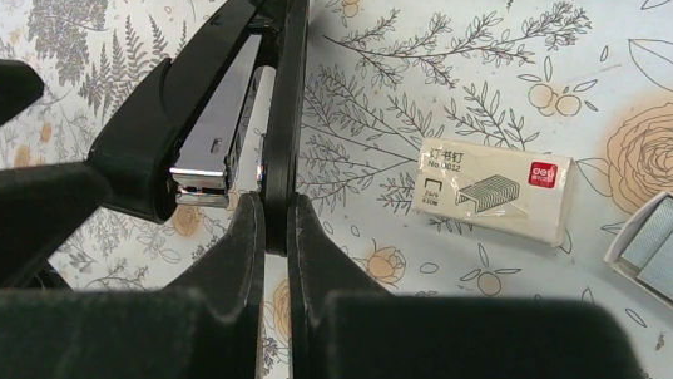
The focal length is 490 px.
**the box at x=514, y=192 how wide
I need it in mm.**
30 millimeters

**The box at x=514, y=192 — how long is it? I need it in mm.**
54 millimeters

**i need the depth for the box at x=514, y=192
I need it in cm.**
18 centimeters

